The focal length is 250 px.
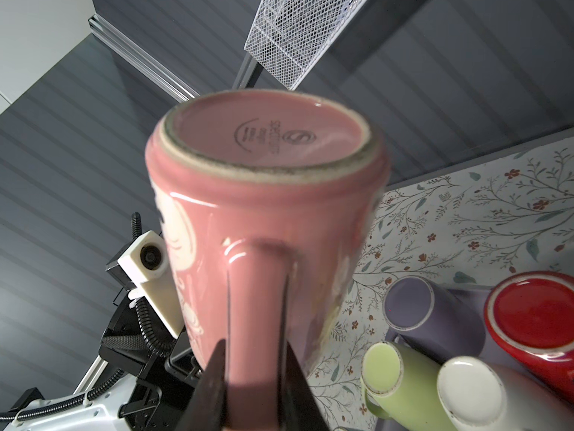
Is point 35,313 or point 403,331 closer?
point 403,331

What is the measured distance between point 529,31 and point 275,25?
32.9cm

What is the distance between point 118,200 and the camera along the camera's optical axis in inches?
26.15

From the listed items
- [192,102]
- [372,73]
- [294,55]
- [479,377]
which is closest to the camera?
[192,102]

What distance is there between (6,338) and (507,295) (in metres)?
0.938

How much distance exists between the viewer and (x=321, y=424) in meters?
0.053

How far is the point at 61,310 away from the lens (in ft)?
1.908

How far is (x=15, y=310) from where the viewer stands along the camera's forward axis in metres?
0.539

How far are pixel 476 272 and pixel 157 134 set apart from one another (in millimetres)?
469

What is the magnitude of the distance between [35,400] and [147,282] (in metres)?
0.322

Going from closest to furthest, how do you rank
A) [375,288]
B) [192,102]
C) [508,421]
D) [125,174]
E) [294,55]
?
1. [192,102]
2. [508,421]
3. [294,55]
4. [375,288]
5. [125,174]

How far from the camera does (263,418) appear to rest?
5.8 centimetres

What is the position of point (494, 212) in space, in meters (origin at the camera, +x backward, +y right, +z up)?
(-0.436, 0.316, 0.005)

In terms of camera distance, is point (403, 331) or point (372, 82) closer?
point (403, 331)

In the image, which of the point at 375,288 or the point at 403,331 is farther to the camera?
the point at 375,288

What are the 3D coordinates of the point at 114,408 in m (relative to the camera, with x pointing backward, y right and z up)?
(-0.274, -0.200, -0.209)

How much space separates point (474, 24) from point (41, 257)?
96.8cm

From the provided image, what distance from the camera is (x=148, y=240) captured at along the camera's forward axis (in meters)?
0.198

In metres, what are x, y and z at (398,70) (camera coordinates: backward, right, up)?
(-0.472, 0.194, 0.241)

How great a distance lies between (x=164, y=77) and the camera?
736 millimetres

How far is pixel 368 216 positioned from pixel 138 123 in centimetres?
83.3

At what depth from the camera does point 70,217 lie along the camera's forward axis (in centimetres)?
60.8

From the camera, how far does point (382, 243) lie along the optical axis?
59.9cm
